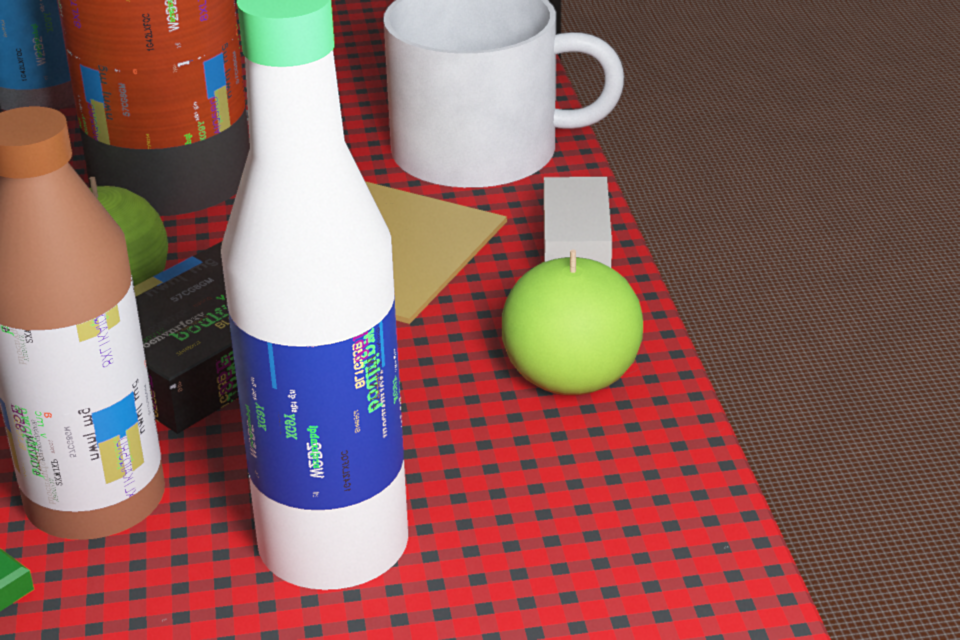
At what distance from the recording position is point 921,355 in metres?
2.227

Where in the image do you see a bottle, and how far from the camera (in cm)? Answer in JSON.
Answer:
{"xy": [312, 317], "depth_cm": 58.2}

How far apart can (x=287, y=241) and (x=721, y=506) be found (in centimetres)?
22.5

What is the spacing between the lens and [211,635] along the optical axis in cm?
63.5

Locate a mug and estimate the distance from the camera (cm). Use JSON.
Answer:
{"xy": [482, 91], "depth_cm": 87.4}

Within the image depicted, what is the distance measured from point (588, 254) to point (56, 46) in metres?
0.361

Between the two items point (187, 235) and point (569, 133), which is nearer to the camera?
point (187, 235)

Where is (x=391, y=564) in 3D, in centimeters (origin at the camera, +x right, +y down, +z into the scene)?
(-3.5, 9.5, 66.3)

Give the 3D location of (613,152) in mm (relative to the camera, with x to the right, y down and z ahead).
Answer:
(212, -266, 2694)

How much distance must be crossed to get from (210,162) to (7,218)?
27.7 cm

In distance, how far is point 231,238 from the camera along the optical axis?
0.586 meters

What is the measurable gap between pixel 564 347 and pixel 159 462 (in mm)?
175

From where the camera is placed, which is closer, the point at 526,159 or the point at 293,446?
the point at 293,446

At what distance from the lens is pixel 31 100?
982mm

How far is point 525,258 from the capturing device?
0.846m

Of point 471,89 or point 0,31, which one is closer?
point 471,89

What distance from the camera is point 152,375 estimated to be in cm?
72.6

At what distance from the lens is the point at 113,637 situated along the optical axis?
24.99 inches

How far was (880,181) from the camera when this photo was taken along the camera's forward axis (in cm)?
260.3
